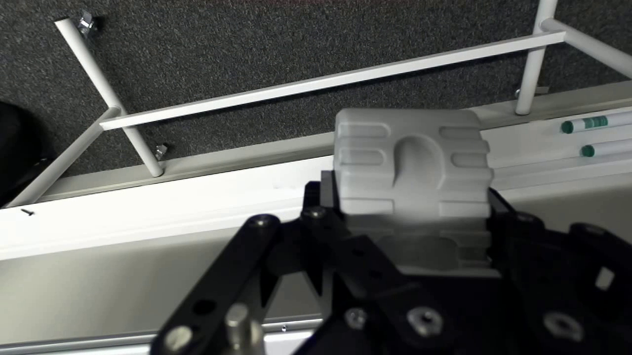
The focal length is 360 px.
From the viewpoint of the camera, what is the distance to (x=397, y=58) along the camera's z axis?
105.5cm

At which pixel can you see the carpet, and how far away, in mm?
[246,49], 1057 mm

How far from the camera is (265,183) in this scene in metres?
0.535

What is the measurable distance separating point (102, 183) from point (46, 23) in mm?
541

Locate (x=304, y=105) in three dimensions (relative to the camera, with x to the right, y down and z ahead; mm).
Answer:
(-39, -240, 1165)

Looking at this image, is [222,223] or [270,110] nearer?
[222,223]

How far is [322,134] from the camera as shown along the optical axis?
1223mm

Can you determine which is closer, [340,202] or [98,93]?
[340,202]

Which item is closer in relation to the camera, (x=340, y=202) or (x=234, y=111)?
(x=340, y=202)

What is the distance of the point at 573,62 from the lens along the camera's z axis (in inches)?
41.83

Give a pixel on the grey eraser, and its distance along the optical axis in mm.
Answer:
[417, 172], 149 mm

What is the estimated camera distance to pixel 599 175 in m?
0.481

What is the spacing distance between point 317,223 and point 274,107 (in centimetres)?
108.4

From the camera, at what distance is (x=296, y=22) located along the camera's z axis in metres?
1.004

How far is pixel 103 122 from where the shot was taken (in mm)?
993

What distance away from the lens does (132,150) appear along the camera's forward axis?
130.4 centimetres

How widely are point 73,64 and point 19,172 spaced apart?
39.3 cm

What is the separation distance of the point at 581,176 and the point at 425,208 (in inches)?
18.27

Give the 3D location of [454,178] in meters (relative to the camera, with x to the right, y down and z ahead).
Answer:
(0.055, 0.000, 0.143)
